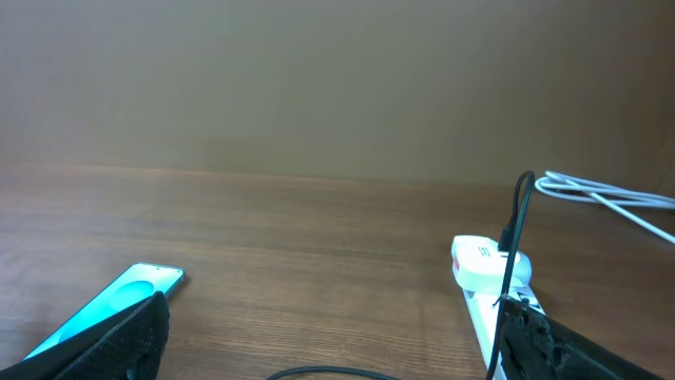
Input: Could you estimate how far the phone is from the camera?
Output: 36.9 centimeters
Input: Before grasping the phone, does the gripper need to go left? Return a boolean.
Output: true
